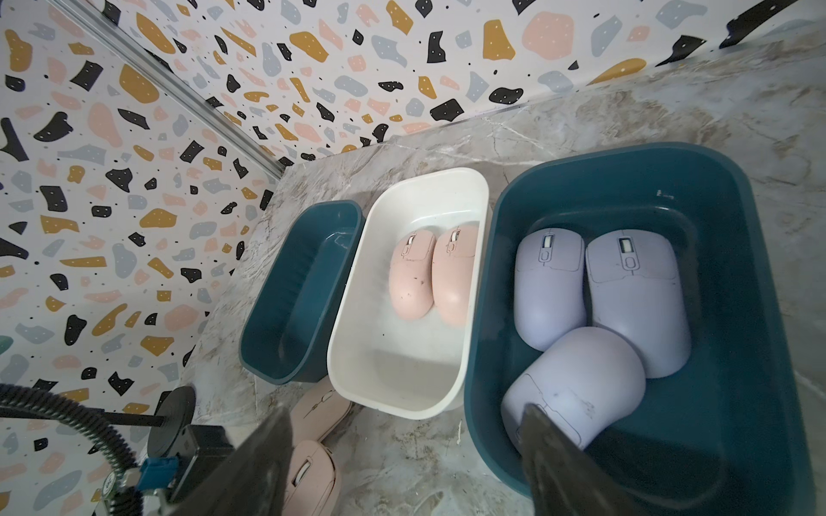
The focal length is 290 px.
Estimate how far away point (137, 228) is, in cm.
59.5
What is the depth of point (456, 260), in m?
0.31
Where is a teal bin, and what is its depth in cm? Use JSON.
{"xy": [707, 452], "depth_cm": 18.2}
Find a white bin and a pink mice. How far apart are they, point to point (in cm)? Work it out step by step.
White bin: at (397, 364), depth ~ 33.5 cm
Pink mice: at (411, 291), depth ~ 33.2 cm
Offset across the image ~ 8.1 cm
Depth offset = 33.5 - 33.2 = 0.3 cm
Distance = sqrt(offset across the image**2 + depth offset**2) = sqrt(8.1**2 + 0.3**2) = 8.1 cm
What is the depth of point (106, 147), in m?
0.56
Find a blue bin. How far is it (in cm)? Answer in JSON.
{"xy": [285, 337], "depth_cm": 45.7}
